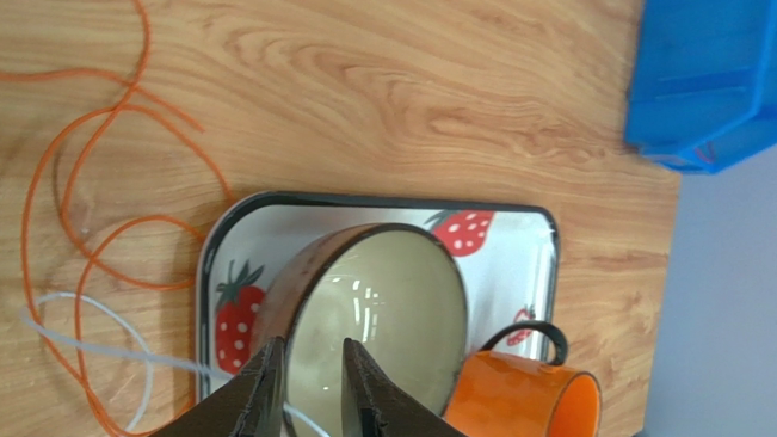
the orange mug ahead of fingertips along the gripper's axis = 0.087 metres.
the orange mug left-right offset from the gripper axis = Right by 0.145 metres.
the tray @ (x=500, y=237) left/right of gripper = Right.
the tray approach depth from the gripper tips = 0.222 metres.
